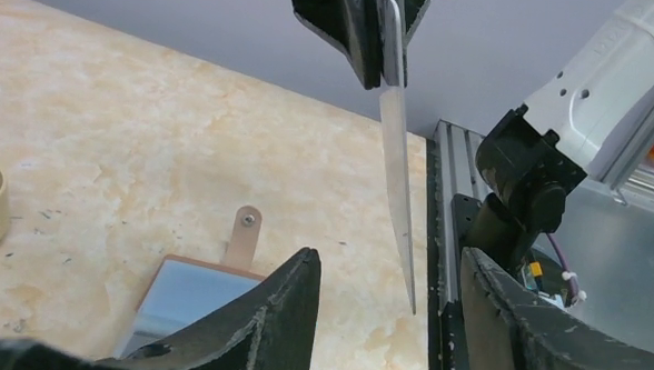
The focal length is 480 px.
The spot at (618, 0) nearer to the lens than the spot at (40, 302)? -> No
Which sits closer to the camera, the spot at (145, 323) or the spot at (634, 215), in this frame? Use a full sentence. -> From the camera's viewpoint, the closer of the spot at (145, 323) and the spot at (634, 215) is the spot at (145, 323).
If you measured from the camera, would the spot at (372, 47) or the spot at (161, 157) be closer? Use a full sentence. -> The spot at (372, 47) and the spot at (161, 157) differ in depth, and the closer of them is the spot at (372, 47).
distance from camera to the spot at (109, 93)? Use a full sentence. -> The spot at (109, 93) has a depth from the camera of 54.9 centimeters.
